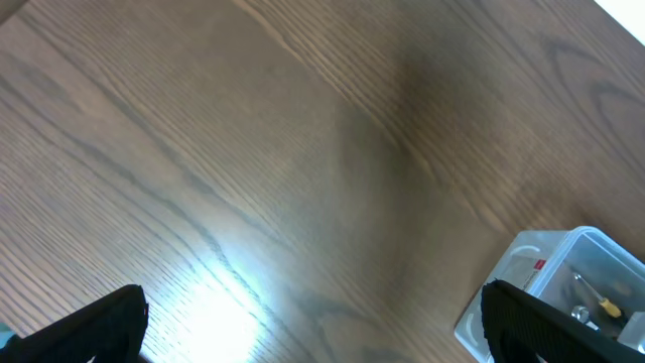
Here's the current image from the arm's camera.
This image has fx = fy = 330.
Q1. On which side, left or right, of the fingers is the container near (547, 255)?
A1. Right.

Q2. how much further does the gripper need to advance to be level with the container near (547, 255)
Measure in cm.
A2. 19.5 cm.

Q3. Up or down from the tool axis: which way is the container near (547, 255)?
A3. Down.

